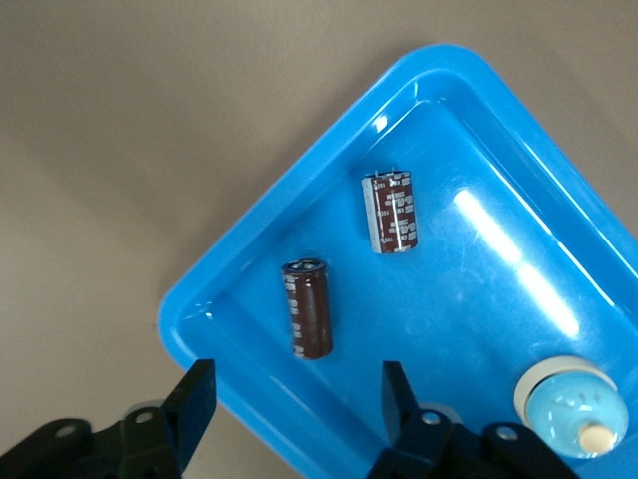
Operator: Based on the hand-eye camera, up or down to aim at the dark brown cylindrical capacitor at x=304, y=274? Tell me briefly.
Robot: Looks like up.
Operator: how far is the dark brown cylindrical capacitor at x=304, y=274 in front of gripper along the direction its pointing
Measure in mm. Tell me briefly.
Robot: 77mm ahead.
